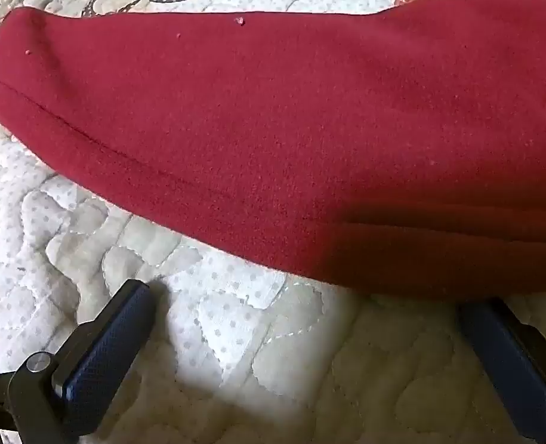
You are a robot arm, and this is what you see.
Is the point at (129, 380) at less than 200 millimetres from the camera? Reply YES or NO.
YES
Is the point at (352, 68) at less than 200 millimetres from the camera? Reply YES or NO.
YES
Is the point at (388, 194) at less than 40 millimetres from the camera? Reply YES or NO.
NO
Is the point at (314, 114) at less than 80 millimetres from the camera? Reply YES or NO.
NO
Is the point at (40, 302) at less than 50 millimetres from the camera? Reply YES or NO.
NO
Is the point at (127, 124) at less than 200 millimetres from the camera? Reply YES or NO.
YES
